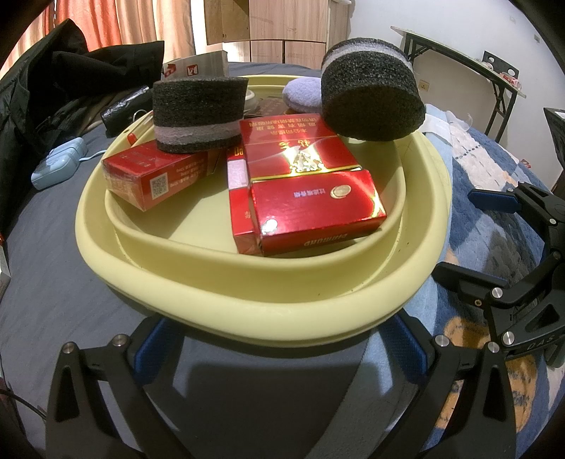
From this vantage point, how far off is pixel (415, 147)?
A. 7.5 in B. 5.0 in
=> B
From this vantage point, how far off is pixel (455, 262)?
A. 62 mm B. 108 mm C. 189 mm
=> B
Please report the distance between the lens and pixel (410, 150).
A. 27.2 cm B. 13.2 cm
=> B
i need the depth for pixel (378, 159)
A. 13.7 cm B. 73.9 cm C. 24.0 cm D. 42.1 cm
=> A
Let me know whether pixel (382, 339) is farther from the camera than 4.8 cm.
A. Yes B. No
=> A
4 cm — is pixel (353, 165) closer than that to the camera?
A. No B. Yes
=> A
